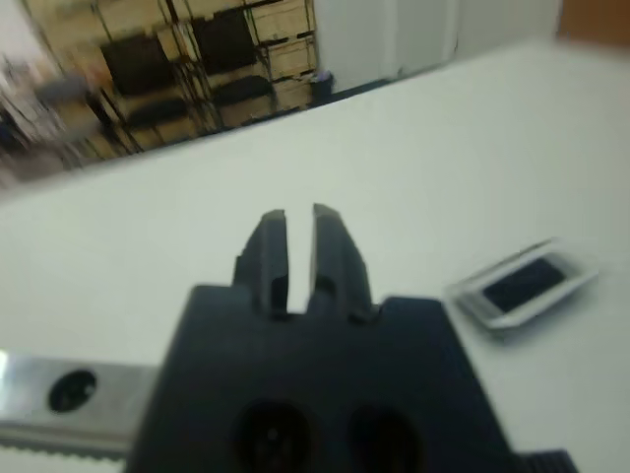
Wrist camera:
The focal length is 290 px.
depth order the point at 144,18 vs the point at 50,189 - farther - The point at 144,18.
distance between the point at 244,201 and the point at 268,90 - 192 centimetres.
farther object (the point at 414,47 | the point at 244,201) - The point at 414,47.
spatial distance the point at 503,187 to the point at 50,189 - 75 centimetres.
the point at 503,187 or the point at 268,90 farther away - The point at 268,90.
